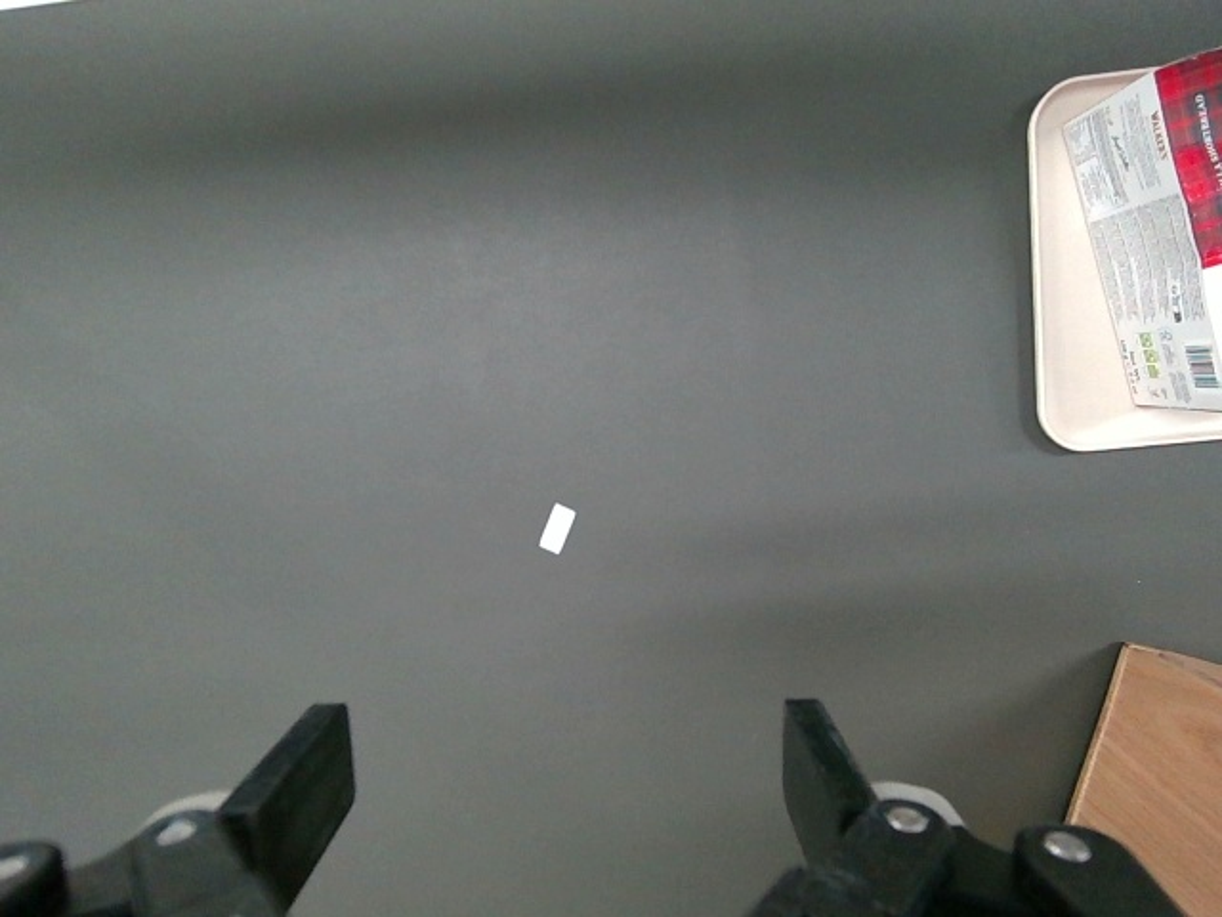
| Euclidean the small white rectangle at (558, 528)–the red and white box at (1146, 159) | 45.7 cm |
